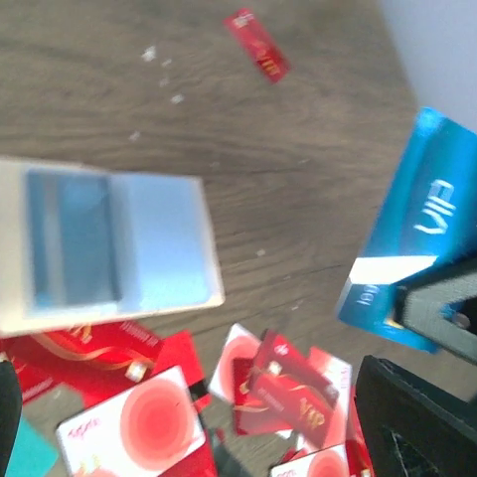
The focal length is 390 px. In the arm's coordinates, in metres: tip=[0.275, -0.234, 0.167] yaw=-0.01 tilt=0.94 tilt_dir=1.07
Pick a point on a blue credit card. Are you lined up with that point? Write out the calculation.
Blue credit card: at (436, 218)
Going straight down, the gripper lands at: (39, 385)
Offset right in the picture ≈ 0.098 m
Offset up in the picture ≈ 0.059 m
Picture right, in the arm's axes = (cos(yaw), sin(yaw)) = (cos(-0.01), sin(-0.01)) = (1.000, -0.010)
Picture up, in the arm's axes = (-sin(yaw), cos(yaw)) = (0.010, 1.000)
Move = offset right * picture right + offset up * picture up = 0.098 * (1.000, -0.010) + 0.059 * (0.010, 1.000) = (0.099, 0.058) m
Target = tip + move = (0.275, -0.234) + (0.099, 0.058) = (0.374, -0.176) m
Distance to move = sqrt(0.099^2 + 0.058^2) = 0.115 m
Lined up (within 0.02 m)? 0.115 >= 0.02, so no
